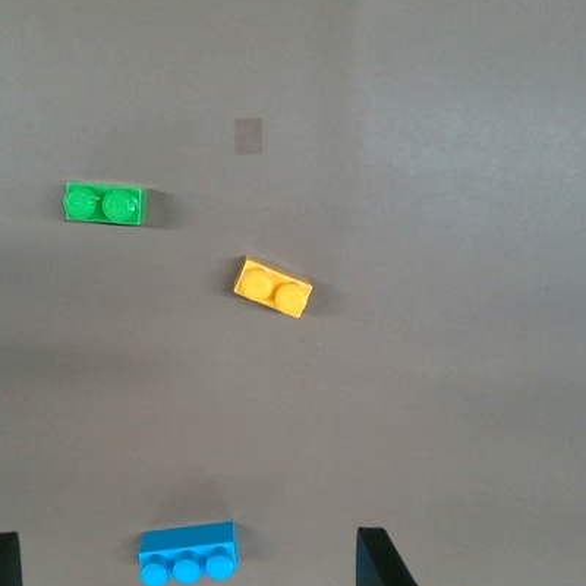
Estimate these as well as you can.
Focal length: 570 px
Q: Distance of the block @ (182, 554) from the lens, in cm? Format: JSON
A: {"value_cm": 55.0}
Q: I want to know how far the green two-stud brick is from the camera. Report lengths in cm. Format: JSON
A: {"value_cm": 46.4}
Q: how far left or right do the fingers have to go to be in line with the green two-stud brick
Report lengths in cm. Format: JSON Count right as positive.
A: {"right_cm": -9.2}
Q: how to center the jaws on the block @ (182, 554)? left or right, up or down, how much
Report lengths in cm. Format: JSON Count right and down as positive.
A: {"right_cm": -3.4, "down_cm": 19.3}
